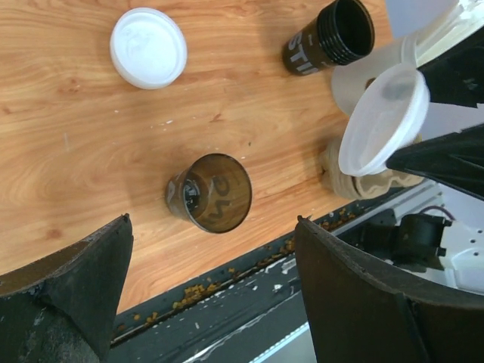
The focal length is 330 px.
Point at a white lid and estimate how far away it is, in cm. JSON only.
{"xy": [149, 52], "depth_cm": 40.1}
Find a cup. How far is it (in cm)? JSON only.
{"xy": [209, 190], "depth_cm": 44.4}
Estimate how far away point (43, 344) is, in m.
0.070
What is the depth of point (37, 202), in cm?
35.5
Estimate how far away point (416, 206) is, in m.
0.721
